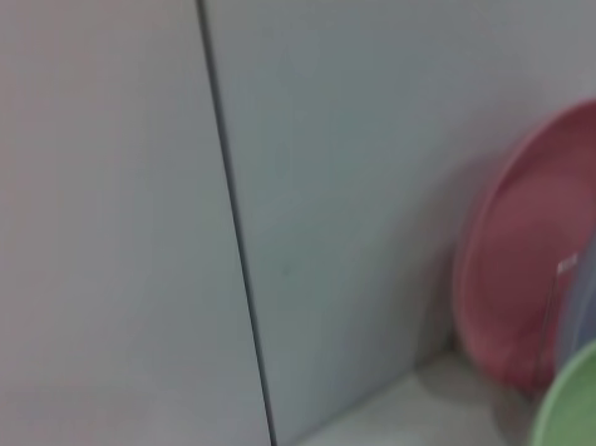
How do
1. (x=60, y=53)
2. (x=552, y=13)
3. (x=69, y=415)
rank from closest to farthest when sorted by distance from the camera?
(x=60, y=53) < (x=69, y=415) < (x=552, y=13)

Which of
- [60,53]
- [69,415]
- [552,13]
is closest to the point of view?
[60,53]

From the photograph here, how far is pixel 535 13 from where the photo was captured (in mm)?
508

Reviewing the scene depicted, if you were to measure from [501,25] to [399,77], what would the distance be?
8.9cm

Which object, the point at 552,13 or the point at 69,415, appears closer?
the point at 69,415

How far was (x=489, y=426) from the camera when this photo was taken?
1.722 ft

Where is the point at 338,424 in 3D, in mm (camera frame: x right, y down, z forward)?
(29, 145, 545)

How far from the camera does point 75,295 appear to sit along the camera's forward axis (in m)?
0.378

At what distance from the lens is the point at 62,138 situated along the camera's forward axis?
342 mm

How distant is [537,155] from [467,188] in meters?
0.053

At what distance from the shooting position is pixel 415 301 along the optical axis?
56.1cm

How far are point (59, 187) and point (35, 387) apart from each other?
4.19 inches

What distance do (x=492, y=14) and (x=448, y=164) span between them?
0.100 meters

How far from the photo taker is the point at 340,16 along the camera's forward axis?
15.96 inches

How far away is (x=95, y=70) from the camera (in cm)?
33.7

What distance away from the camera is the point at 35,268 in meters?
0.359

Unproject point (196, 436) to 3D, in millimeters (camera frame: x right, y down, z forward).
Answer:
(-62, 132, 470)

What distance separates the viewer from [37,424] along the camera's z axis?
0.394 m

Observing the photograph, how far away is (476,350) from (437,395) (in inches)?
2.19

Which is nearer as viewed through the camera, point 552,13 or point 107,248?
point 107,248

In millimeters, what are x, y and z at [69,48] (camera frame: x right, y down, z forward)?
(-94, -72, 326)

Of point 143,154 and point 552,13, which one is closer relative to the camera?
point 143,154

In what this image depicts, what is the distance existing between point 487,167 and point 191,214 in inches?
9.71
